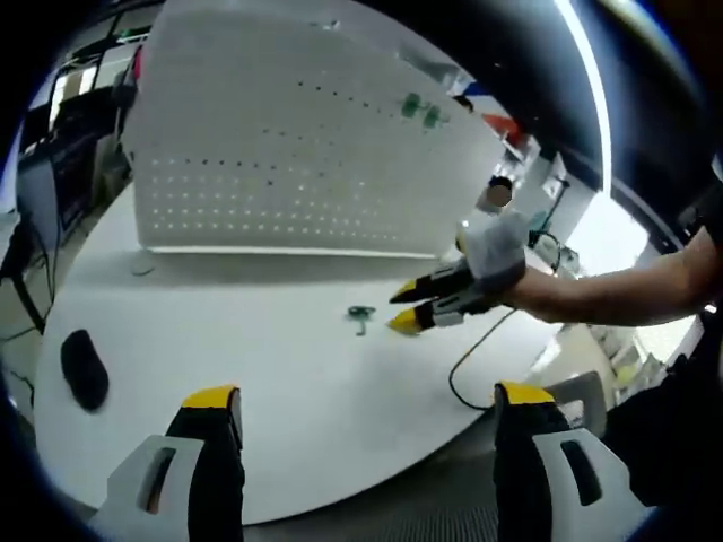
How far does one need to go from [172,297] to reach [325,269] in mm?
265

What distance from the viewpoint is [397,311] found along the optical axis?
410mm

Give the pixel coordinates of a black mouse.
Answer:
(85, 369)

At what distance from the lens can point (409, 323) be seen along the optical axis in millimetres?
283

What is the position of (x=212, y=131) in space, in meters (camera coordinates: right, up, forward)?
(-0.197, 0.186, 0.222)

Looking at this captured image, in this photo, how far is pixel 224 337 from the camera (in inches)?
9.67

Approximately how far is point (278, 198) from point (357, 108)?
181 mm

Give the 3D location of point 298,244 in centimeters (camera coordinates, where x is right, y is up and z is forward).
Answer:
(-11.9, 5.6, 41.8)

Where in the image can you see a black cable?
(454, 375)

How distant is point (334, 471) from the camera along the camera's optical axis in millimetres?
176

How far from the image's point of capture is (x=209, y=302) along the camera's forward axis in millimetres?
272

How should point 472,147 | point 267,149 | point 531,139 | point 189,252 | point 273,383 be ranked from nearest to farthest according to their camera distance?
point 273,383
point 267,149
point 189,252
point 472,147
point 531,139

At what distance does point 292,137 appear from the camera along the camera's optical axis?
0.928 feet

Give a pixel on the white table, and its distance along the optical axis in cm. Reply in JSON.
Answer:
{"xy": [226, 339], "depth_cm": 24.5}

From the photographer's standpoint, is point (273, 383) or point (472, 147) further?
point (472, 147)

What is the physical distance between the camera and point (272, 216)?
35.6 centimetres

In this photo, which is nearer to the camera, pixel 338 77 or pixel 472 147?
pixel 338 77

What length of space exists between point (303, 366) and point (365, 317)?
0.444 feet

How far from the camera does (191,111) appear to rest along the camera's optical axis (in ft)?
0.610

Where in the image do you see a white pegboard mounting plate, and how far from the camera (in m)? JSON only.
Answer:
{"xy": [282, 157], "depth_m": 0.298}

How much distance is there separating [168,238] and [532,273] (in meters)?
0.500
